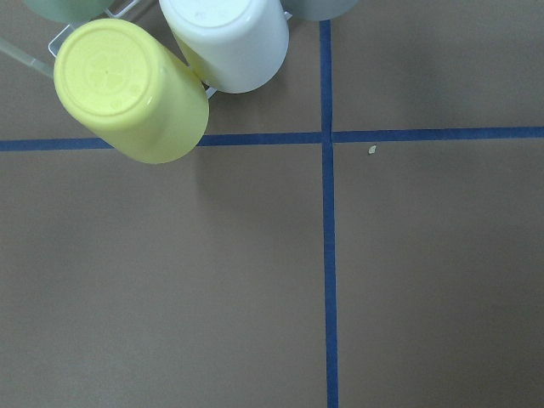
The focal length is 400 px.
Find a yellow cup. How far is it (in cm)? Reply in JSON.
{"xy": [121, 84], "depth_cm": 19.6}
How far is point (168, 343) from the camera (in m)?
0.353
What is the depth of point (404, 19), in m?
0.345
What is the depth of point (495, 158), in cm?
34.2
